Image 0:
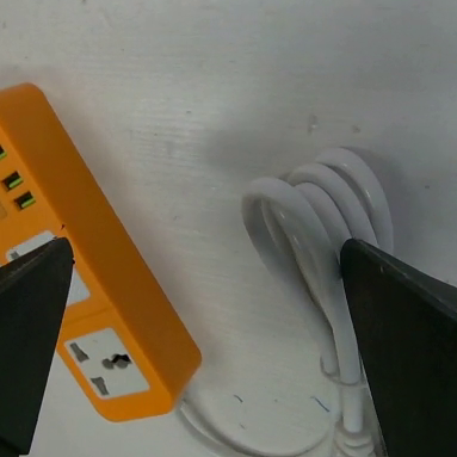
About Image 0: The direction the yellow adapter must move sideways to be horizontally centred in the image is right.
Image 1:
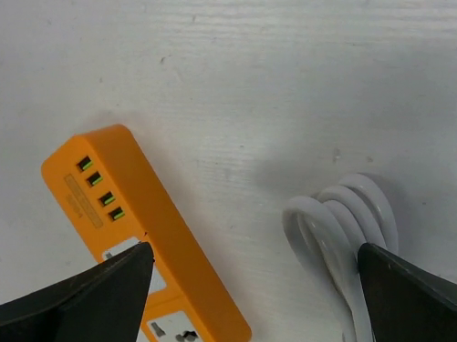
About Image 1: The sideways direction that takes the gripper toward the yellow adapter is left.
